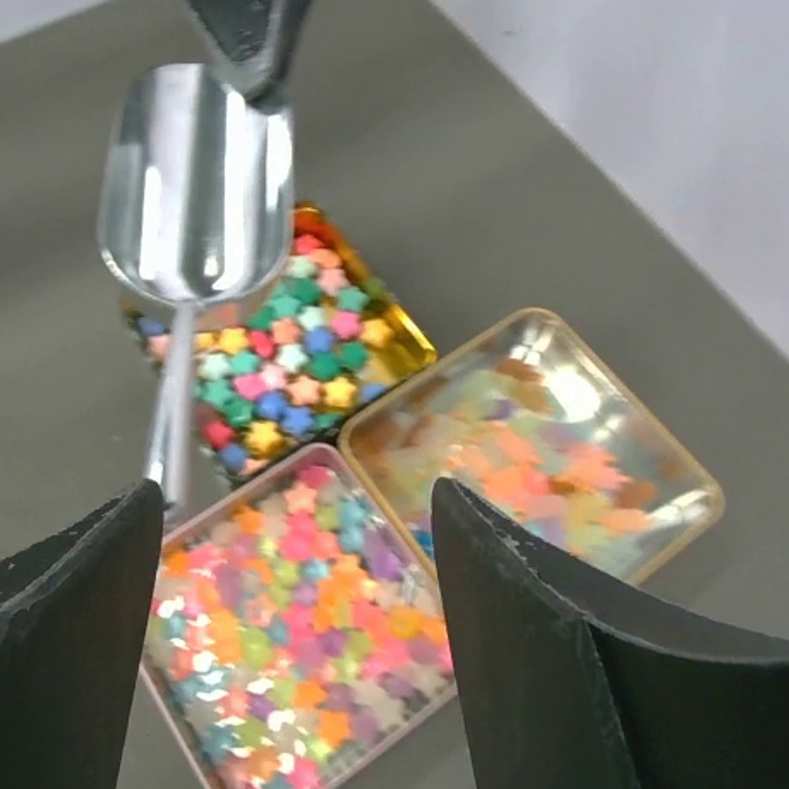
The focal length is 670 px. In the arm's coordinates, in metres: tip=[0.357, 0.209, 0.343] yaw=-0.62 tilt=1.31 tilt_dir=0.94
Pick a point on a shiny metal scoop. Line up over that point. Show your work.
Shiny metal scoop: pixel (198, 198)
Going straight down, the gripper lands at: (281, 643)
Offset right in the picture ≈ -0.032 m
Offset up in the picture ≈ 0.106 m
Picture right, in the arm's axes = (cos(yaw), sin(yaw)) = (cos(-0.62), sin(-0.62)) = (0.814, -0.581)
Picture up, in the arm's axes = (-sin(yaw), cos(yaw)) = (0.581, 0.814)
Move = offset right * picture right + offset up * picture up = -0.032 * (0.814, -0.581) + 0.106 * (0.581, 0.814) = (0.036, 0.105) m
Target = tip + move = (0.357, 0.209) + (0.036, 0.105) = (0.393, 0.314) m
Length of the move = sqrt(0.036^2 + 0.105^2) = 0.111 m
Lined up to begin with (within 0.02 m)? 0.111 >= 0.02, so no
